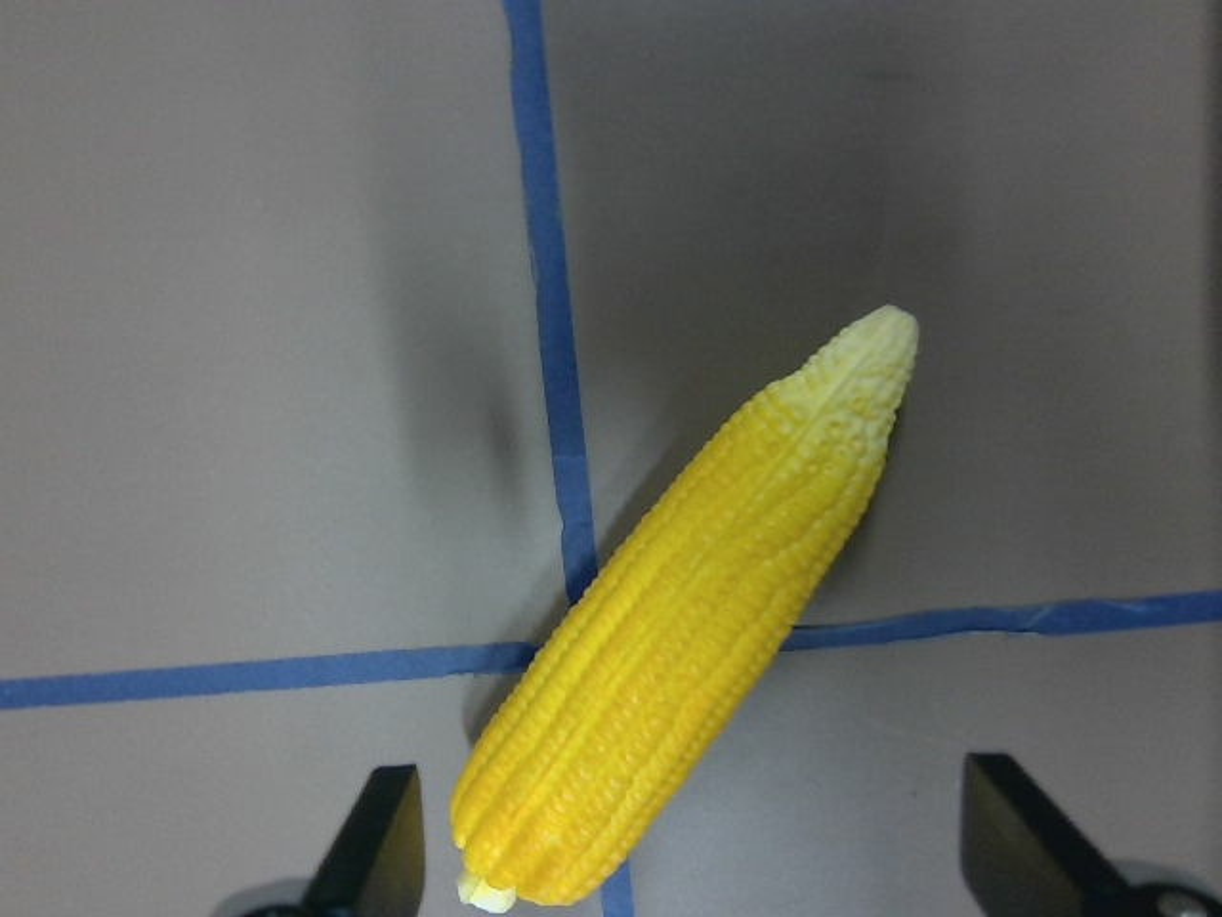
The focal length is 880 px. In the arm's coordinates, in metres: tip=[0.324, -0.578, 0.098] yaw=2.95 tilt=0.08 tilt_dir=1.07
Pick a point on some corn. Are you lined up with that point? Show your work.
Corn: at (638, 679)
Spot straight below the gripper: (672, 647)
Error right in the image ≈ -0.008 m
Error up in the image ≈ -0.009 m
Image right, in the arm's axes = (cos(yaw), sin(yaw)) = (cos(2.95), sin(2.95)) = (-0.982, 0.190)
Image up, in the arm's axes = (-sin(yaw), cos(yaw)) = (-0.190, -0.982)
Move = error right × image right + error up × image up = -0.008 × (-0.982, 0.190) + (-0.009) × (-0.190, -0.982) = (0.010, 0.007) m
Goal = tip + move = (0.324, -0.578) + (0.010, 0.007) = (0.334, -0.571) m
Length of the move = √(0.010² + 0.007²) = 0.012 m
Lined up (within 0.02 m)? 0.012 < 0.02, so yes
